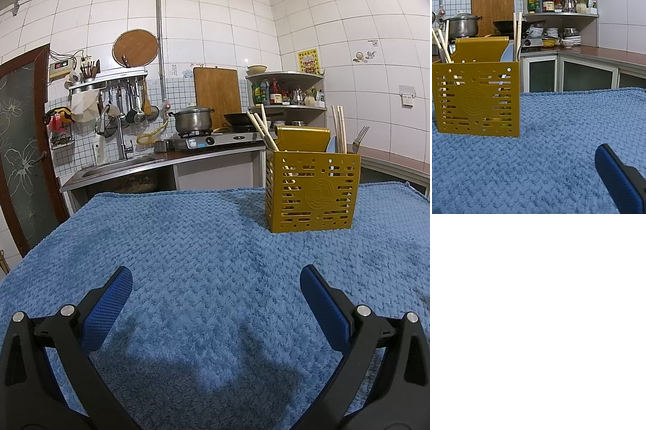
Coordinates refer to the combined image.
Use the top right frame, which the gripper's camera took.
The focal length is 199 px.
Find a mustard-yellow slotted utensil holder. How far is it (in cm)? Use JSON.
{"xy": [476, 98], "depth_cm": 32.2}
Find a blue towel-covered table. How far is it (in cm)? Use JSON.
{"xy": [559, 150], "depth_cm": 29.1}
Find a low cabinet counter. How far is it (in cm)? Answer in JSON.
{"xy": [624, 69], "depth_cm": 99.5}
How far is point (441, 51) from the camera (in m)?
0.364
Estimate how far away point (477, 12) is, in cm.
166.8
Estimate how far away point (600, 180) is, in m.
0.218
